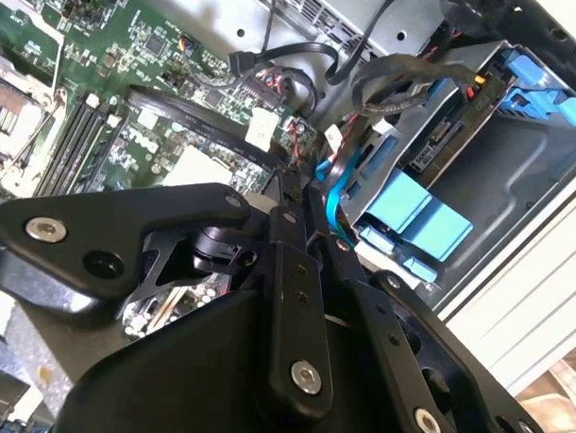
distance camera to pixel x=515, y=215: 201 mm
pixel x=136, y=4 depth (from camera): 276 mm
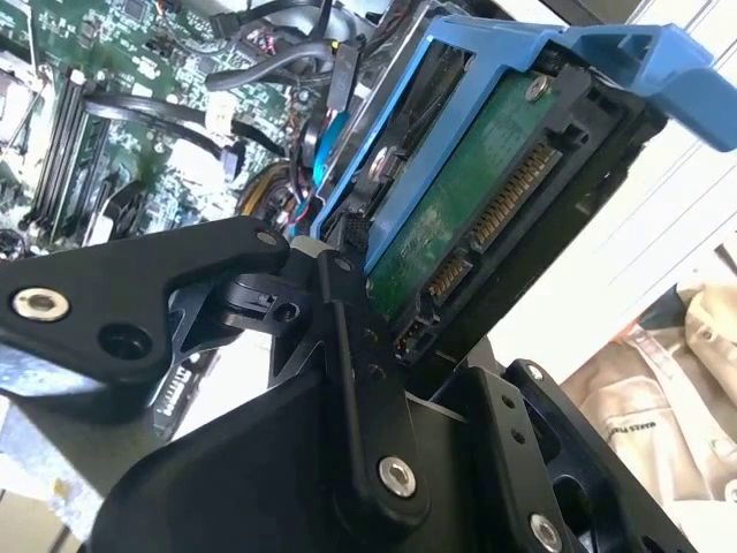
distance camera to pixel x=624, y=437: 602 mm
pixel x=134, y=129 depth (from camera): 361 mm
